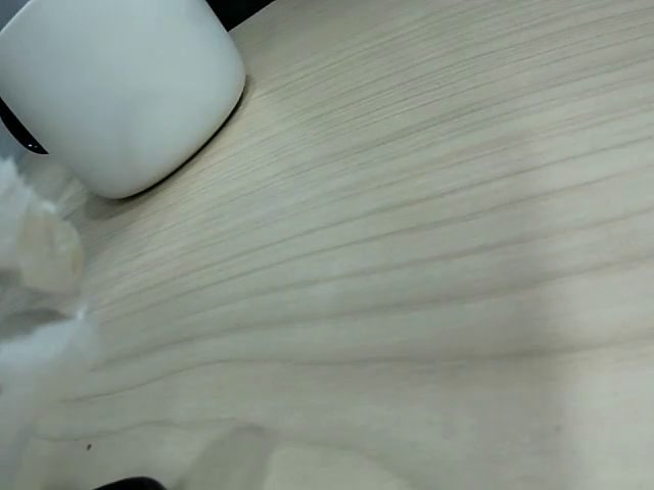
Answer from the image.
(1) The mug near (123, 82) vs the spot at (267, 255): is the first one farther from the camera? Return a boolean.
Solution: true
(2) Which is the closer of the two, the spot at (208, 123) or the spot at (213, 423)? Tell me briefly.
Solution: That's the spot at (213, 423).
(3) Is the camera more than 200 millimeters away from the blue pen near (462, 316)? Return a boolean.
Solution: I don't see any blue pen in this image.
